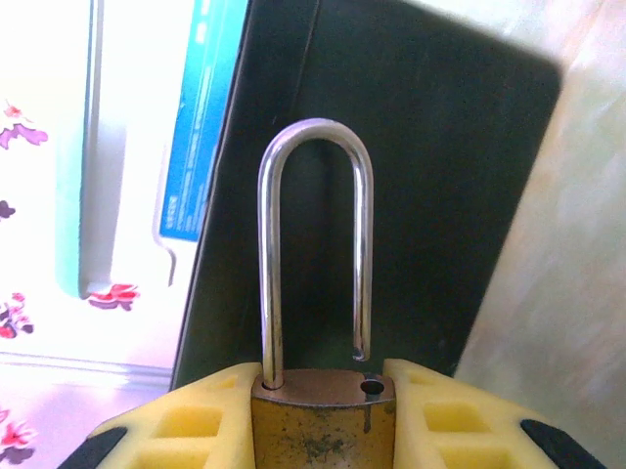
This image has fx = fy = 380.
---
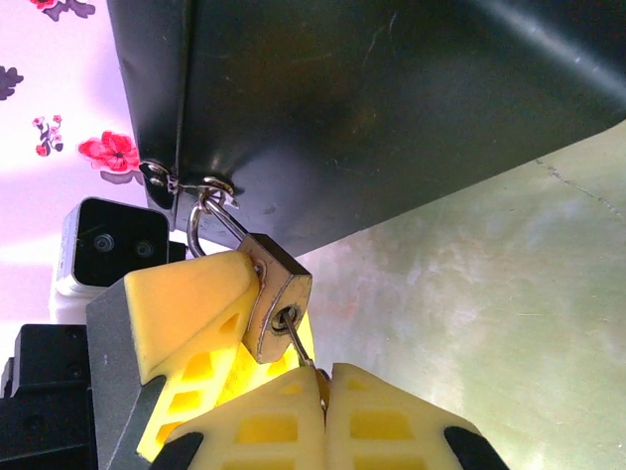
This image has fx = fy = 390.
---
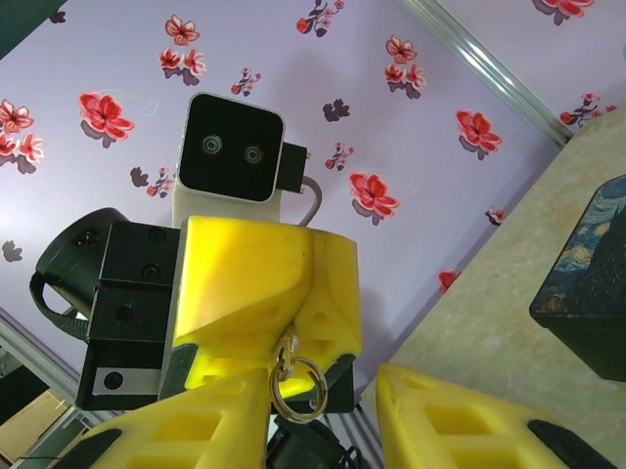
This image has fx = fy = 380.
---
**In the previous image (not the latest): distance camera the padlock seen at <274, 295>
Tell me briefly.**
101 millimetres, roughly.

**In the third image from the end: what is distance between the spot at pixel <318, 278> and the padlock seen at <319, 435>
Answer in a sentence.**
The distance is about 37 millimetres.

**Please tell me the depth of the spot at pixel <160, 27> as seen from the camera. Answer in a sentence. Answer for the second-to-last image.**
That's 71 millimetres.

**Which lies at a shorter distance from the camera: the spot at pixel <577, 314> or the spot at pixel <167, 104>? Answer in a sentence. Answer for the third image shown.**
The spot at pixel <577, 314> is closest.

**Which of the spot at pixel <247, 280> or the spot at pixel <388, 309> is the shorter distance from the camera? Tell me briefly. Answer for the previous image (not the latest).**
The spot at pixel <247, 280>.

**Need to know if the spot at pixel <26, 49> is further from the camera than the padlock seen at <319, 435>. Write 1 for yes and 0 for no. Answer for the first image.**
1

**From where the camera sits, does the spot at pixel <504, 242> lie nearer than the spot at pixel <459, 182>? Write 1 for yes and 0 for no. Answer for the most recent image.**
1

